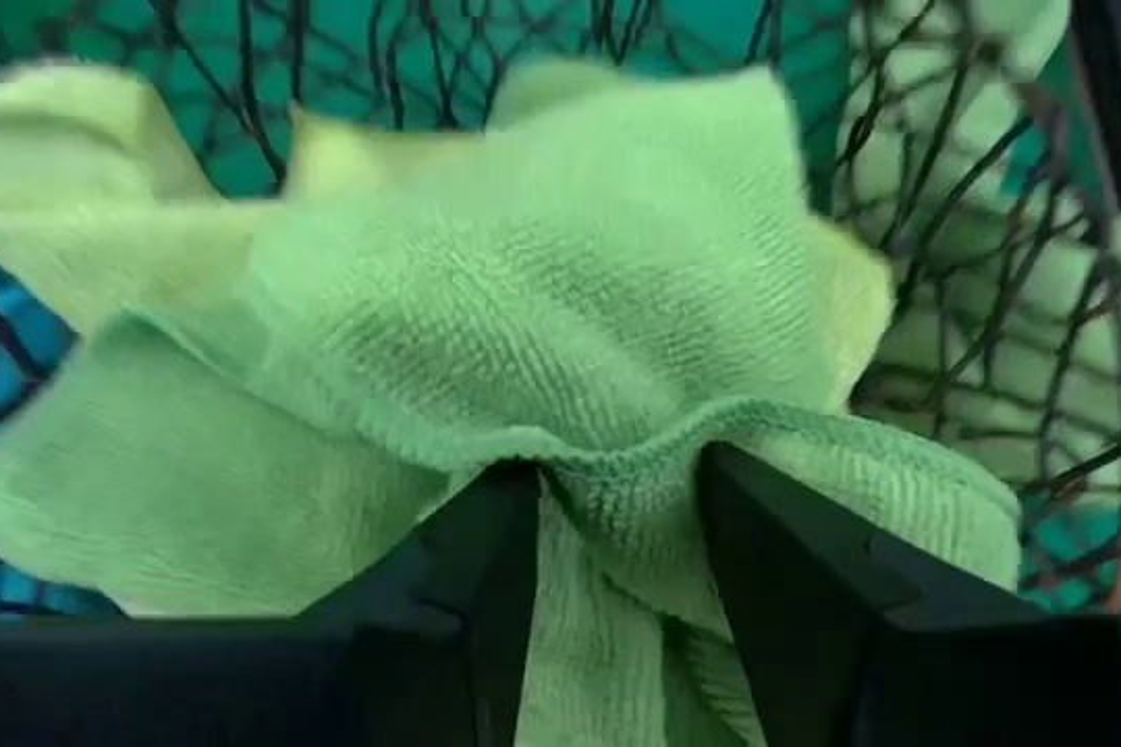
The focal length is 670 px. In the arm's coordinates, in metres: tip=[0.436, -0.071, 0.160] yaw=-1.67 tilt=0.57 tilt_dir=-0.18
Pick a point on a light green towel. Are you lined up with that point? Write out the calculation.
Light green towel: at (509, 355)
Going straight down, the gripper lands at: (616, 486)
Error right in the image ≈ -0.018 m
Error up in the image ≈ 0.019 m
Image right, in the arm's axes = (cos(yaw), sin(yaw)) = (cos(-1.67), sin(-1.67)) = (-0.099, -0.995)
Image up, in the arm's axes = (-sin(yaw), cos(yaw)) = (0.995, -0.099)
Move = error right × image right + error up × image up = -0.018 × (-0.099, -0.995) + 0.019 × (0.995, -0.099) = (0.021, 0.016) m
Target = tip + move = (0.436, -0.071) + (0.021, 0.016) = (0.457, -0.055) m
Distance to move = √(0.021² + 0.016²) = 0.026 m
Lined up (within 0.02 m)? 0.026 ≥ 0.02, so no
